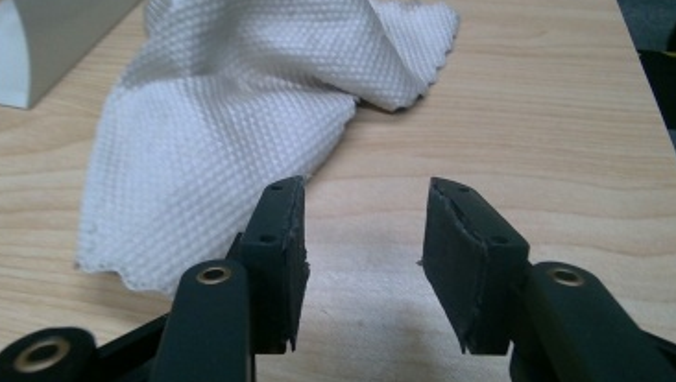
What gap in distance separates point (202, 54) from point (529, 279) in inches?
5.41

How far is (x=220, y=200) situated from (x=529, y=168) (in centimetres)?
11.6

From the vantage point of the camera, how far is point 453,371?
0.114 m

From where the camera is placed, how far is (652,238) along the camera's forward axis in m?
0.136

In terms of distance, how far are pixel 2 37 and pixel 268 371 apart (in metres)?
0.246

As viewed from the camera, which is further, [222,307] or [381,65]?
[381,65]

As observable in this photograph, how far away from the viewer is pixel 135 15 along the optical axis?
236 millimetres

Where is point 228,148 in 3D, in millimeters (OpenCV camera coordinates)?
(-37, -14, 136)

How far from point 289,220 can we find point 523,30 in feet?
0.621

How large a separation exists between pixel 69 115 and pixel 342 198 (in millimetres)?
137

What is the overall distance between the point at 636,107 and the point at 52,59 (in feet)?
0.906

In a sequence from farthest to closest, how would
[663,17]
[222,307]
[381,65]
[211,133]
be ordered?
[663,17] → [381,65] → [211,133] → [222,307]

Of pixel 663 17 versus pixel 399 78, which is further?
pixel 663 17

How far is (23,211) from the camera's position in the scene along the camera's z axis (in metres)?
0.154

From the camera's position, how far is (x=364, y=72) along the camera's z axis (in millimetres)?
166

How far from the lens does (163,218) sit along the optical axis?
0.125 m

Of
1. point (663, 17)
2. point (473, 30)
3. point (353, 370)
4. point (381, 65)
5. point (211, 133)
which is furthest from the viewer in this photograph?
point (663, 17)

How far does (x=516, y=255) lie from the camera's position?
70 millimetres

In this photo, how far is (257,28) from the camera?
0.537 ft

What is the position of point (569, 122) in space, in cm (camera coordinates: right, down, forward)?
(9.8, -2.9, 17.0)

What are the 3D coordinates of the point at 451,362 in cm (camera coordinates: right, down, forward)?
(3.3, 5.0, 11.5)

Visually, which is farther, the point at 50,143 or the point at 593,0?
the point at 593,0

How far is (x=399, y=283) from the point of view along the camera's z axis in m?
0.131
